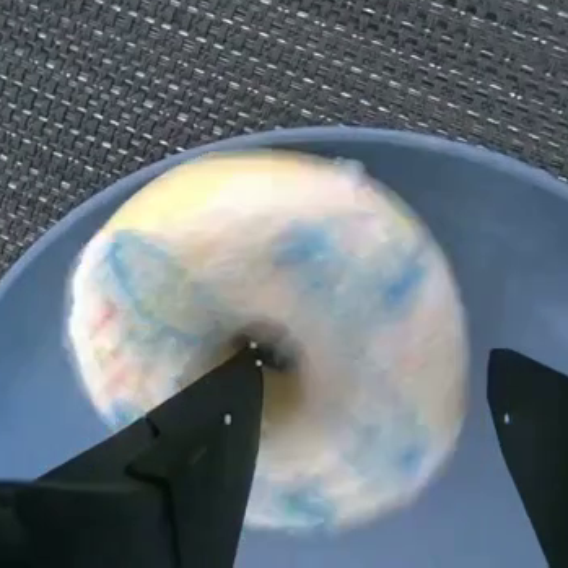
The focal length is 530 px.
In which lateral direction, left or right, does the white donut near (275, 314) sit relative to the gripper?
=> left
